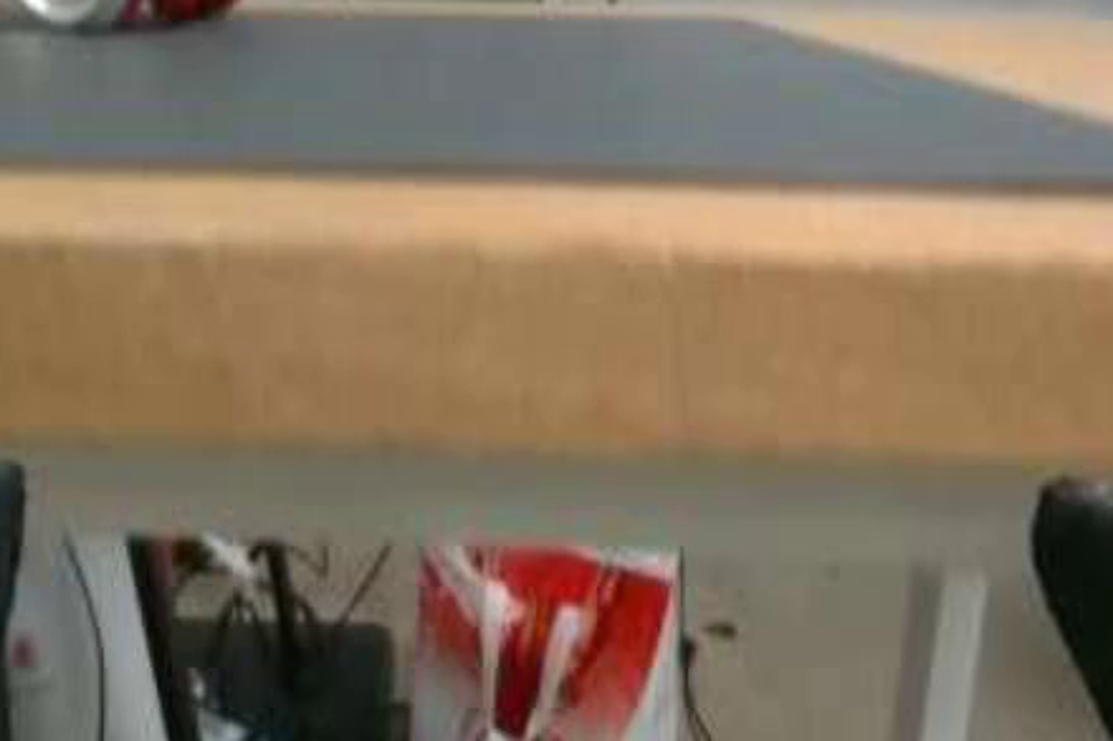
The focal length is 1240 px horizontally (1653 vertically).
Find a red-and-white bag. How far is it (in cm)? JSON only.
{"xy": [545, 643], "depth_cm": 133.4}
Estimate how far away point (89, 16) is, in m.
0.41
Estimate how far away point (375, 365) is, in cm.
15.0
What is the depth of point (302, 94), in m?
0.26
